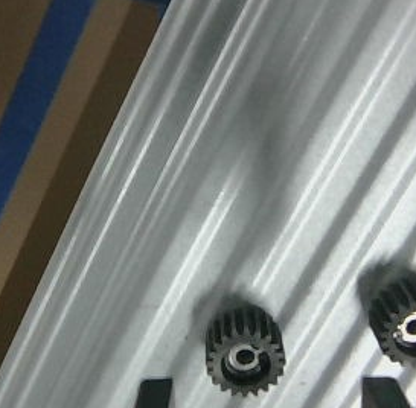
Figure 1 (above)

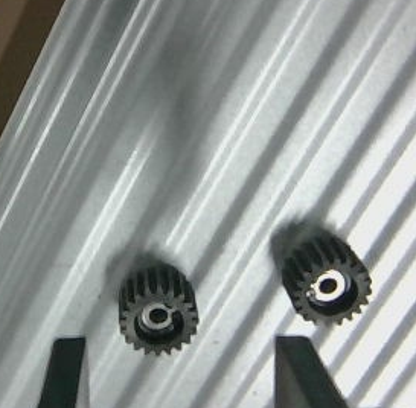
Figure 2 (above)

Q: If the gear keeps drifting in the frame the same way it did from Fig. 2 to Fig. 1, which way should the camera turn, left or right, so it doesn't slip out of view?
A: right
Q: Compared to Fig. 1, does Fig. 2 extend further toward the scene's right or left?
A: right
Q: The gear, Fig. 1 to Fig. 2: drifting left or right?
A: left
